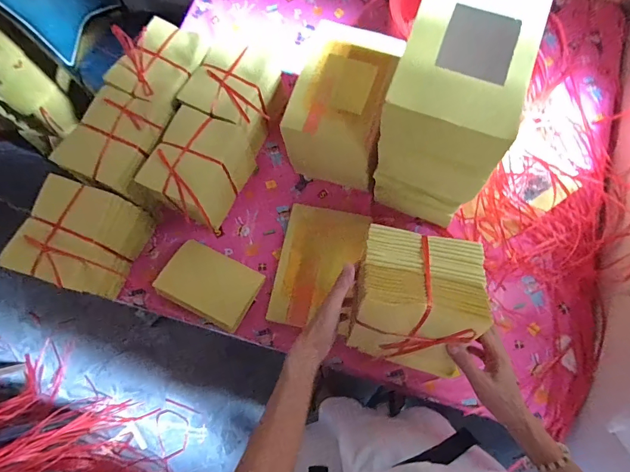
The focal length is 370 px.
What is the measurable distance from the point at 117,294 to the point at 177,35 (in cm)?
48.7

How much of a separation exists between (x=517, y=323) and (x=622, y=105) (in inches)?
20.94

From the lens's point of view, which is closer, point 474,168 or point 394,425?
point 474,168

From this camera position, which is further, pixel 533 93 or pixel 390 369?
pixel 533 93

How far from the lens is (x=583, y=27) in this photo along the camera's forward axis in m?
0.820

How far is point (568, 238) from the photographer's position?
650 millimetres

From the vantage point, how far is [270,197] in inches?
29.76

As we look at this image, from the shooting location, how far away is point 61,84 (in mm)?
1420

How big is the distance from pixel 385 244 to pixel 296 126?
0.878 feet

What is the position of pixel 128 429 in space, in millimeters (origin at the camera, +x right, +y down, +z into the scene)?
(-644, 682, 1320)

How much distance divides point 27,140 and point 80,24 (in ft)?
1.793

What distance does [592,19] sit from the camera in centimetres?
83.4

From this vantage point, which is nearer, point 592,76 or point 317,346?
point 317,346

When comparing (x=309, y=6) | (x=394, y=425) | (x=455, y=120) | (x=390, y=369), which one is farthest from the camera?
(x=309, y=6)

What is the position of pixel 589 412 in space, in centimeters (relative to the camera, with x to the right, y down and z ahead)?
(44.5, 28.7, 54.2)

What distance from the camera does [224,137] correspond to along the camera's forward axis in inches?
26.63

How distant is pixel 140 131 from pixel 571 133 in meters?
0.838

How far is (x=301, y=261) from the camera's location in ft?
2.272

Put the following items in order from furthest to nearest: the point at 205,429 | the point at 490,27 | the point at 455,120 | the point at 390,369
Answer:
the point at 205,429 → the point at 390,369 → the point at 490,27 → the point at 455,120

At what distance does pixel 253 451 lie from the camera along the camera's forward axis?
1.237 feet

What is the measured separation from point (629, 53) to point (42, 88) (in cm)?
170.4

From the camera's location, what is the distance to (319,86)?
0.649m

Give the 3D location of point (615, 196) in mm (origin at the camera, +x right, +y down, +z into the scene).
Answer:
(553, -71, 633)
